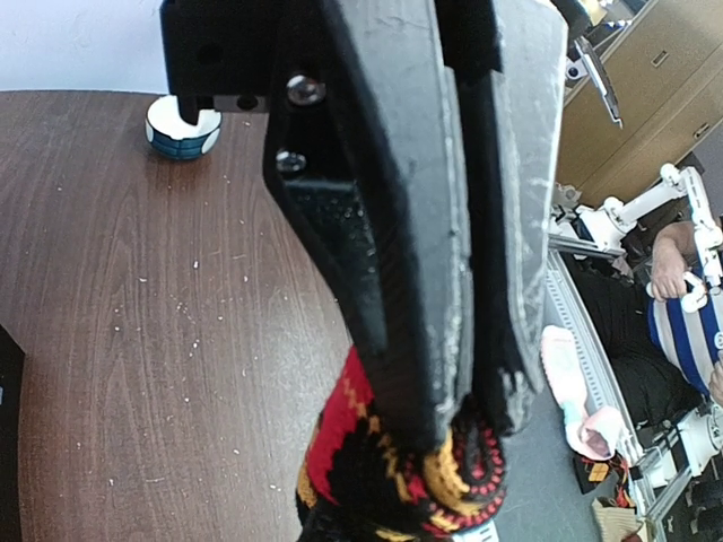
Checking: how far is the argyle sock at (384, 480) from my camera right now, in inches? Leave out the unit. 2.3
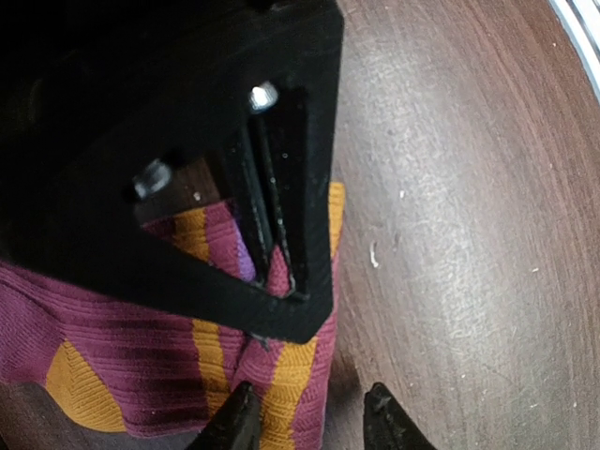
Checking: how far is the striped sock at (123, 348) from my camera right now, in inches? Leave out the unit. 3.6
